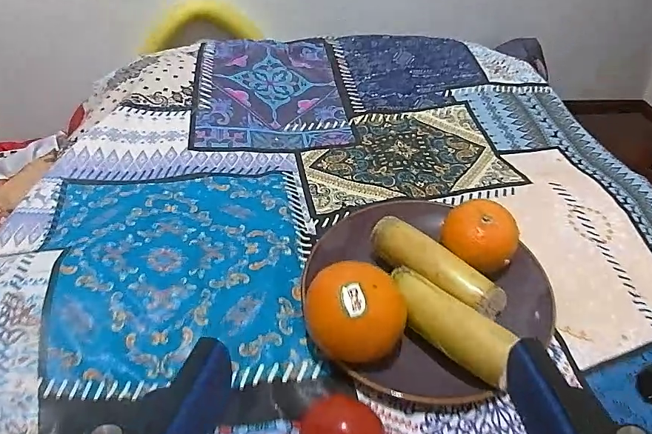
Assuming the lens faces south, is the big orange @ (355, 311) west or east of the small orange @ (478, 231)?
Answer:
East
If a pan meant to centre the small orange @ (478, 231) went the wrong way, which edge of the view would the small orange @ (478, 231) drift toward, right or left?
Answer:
Right
